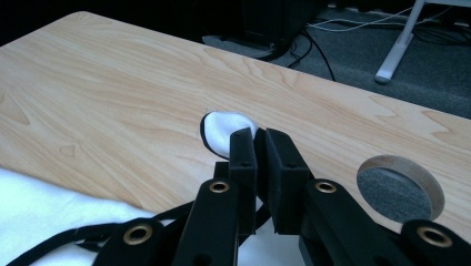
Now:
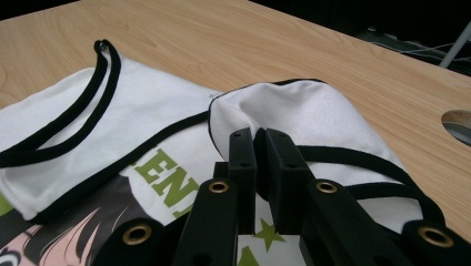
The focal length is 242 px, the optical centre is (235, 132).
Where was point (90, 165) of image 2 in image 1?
out of view
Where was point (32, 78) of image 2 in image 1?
out of view
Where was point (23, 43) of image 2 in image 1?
out of view
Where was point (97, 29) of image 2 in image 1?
out of view
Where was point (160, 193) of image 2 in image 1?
out of view
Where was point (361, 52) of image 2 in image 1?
[271, 84]
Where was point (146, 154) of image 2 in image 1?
out of view
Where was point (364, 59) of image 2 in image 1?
[274, 94]
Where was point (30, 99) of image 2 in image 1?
out of view
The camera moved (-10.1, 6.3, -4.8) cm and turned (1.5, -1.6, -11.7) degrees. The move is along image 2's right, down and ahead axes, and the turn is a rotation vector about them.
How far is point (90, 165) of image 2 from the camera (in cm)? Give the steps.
Match in image 1: out of view, so can't triangulate
Estimated depth ≈ 17.4 cm
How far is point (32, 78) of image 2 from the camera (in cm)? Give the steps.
Match in image 1: out of view, so can't triangulate
Estimated depth ≈ 25.8 cm
